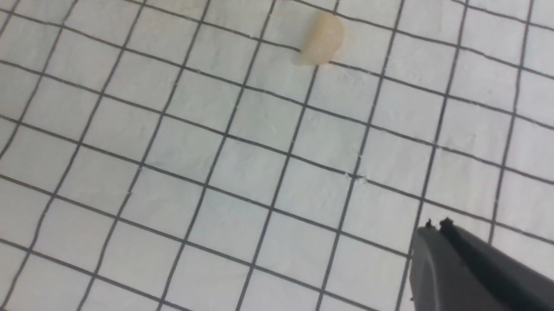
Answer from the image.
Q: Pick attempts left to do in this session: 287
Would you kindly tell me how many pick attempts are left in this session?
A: 287 pick attempts
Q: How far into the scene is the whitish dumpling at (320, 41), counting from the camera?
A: about 287 mm
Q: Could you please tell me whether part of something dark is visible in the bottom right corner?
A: Yes, it is.
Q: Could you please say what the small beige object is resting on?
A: A white surface with dark grid lines
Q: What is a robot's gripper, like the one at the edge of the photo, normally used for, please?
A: Grasping and moving objects
